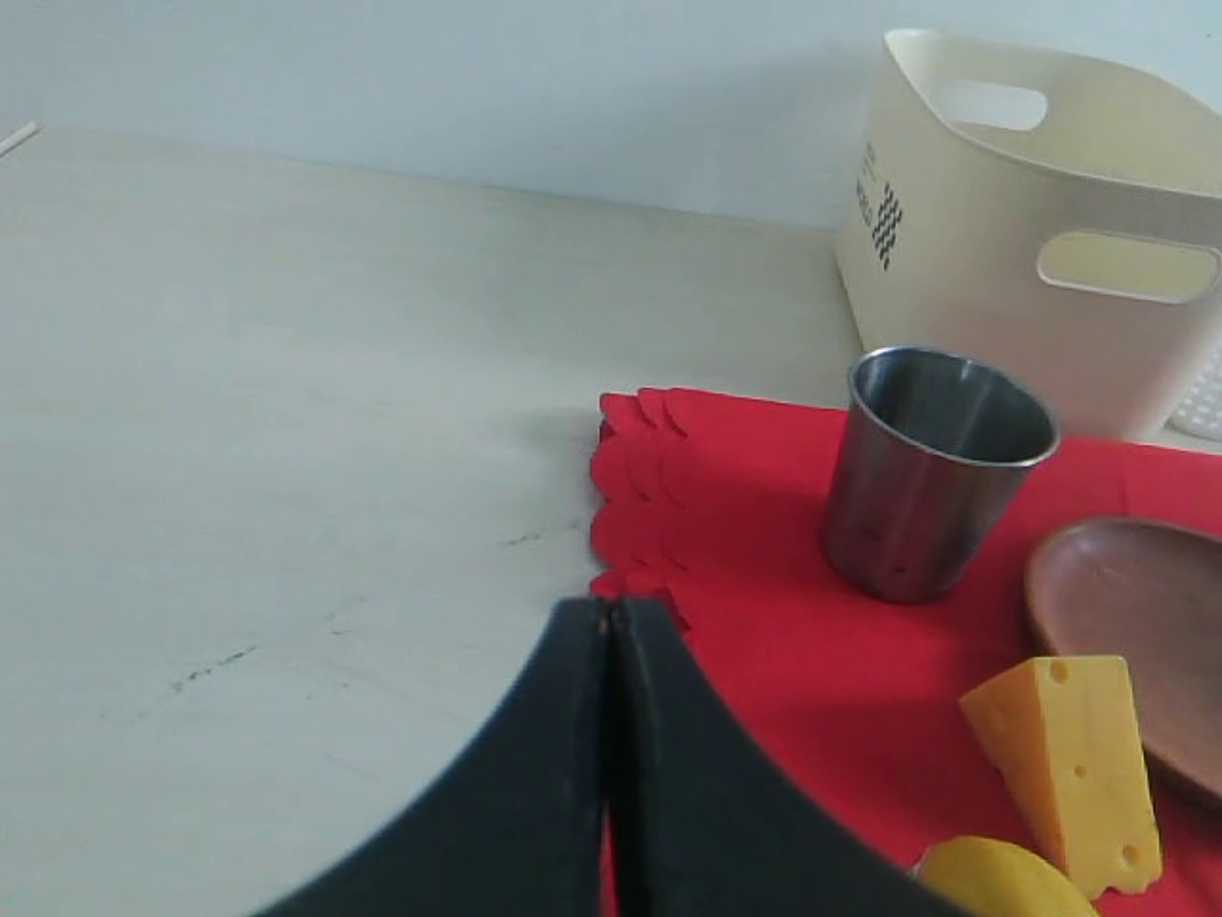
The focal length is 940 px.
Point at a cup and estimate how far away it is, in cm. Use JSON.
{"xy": [936, 467], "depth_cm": 31.7}
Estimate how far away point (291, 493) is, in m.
0.378
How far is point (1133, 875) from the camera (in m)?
0.265
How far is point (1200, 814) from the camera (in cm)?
29.5
